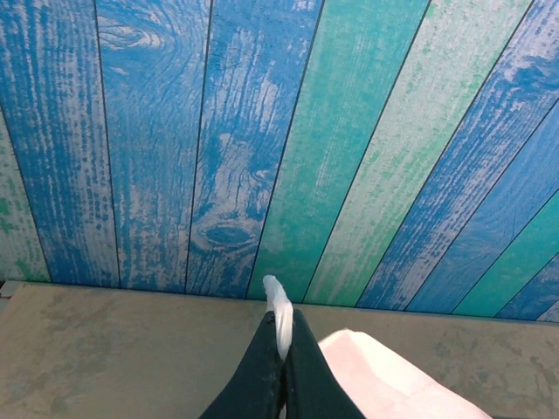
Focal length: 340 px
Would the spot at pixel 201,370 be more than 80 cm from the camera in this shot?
No
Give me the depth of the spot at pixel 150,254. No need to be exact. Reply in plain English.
Approximately 47 cm.
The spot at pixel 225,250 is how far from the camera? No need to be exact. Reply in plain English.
48 cm, roughly.
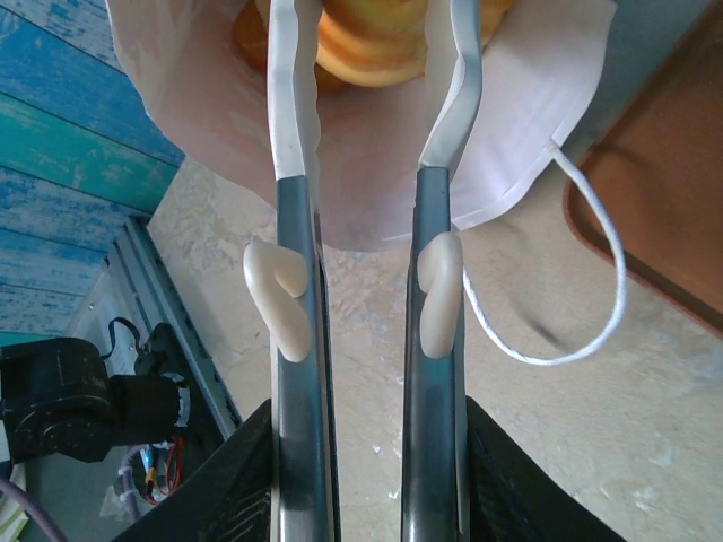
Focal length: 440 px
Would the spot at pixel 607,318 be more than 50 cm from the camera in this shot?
No
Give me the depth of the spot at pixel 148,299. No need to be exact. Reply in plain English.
Approximately 53 cm.
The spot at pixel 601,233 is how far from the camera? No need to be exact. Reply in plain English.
23 cm, roughly.
